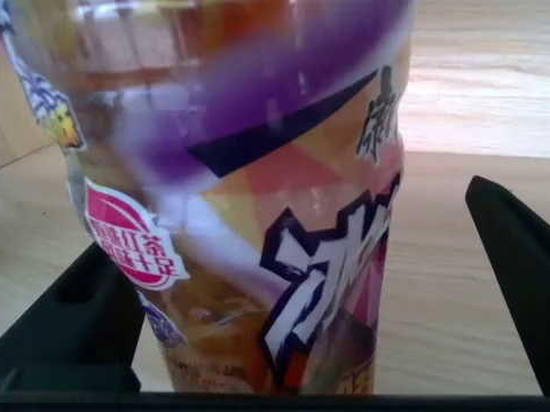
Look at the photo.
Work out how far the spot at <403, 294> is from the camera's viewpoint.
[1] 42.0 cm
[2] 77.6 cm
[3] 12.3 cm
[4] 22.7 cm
4
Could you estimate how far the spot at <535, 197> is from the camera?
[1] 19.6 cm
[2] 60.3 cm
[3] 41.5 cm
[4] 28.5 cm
4
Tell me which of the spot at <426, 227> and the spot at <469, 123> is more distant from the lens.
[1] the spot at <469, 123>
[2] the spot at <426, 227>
1
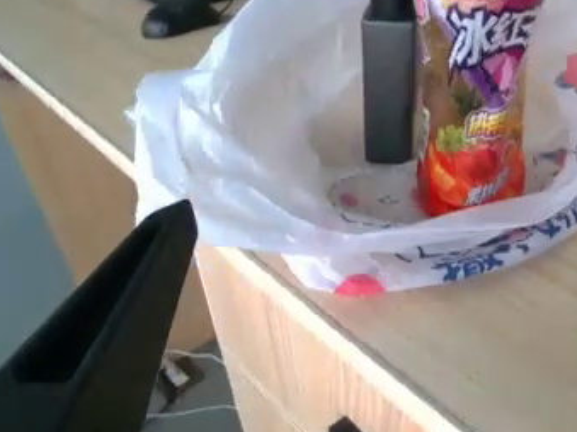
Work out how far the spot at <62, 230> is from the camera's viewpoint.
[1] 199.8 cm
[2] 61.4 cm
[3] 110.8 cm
3
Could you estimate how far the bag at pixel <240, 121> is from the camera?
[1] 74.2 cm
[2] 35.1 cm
2
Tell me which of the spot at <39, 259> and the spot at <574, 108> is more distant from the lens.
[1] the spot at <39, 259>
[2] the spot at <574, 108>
1
